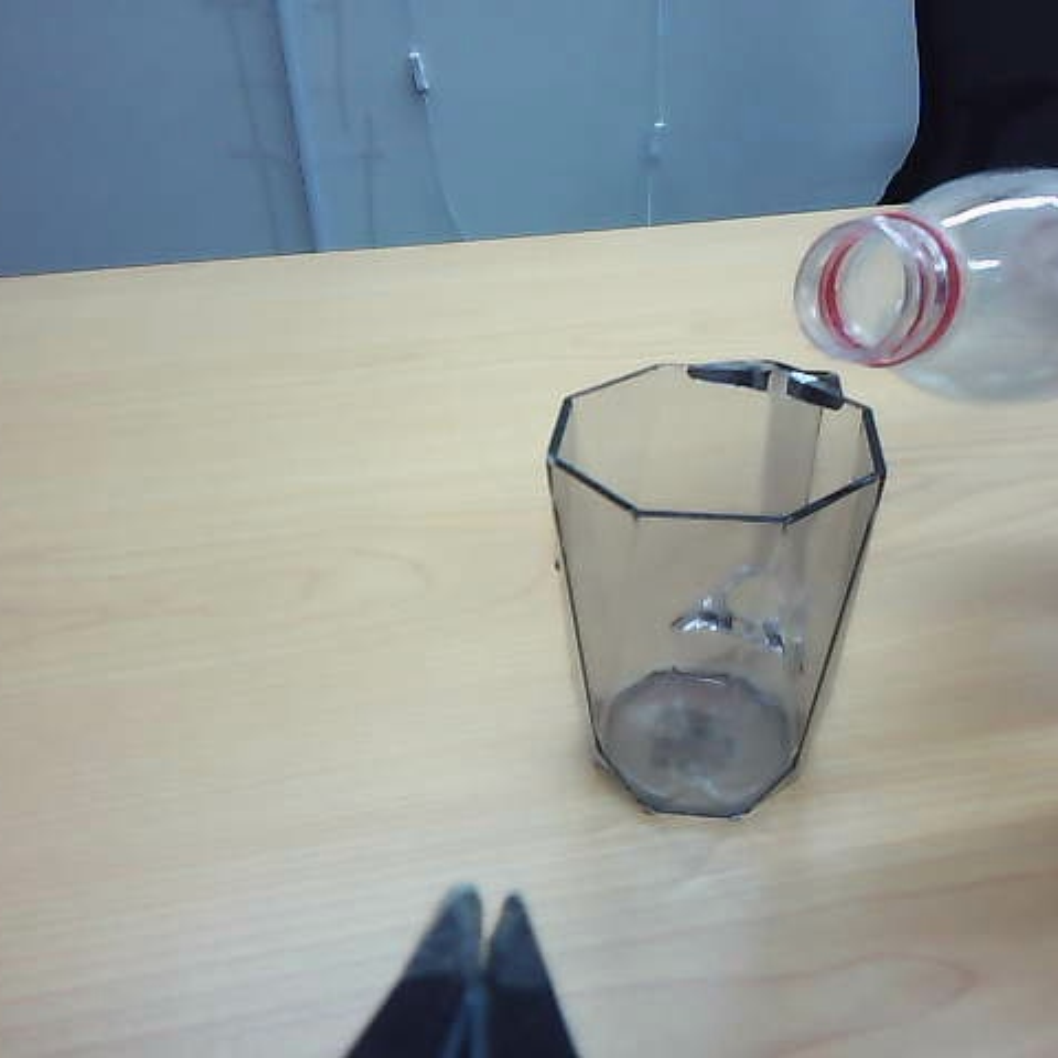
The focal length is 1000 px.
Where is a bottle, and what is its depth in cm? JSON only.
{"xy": [959, 292], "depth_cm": 22.1}
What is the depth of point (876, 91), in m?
1.82
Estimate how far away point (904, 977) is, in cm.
23.1
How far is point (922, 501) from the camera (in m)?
0.40
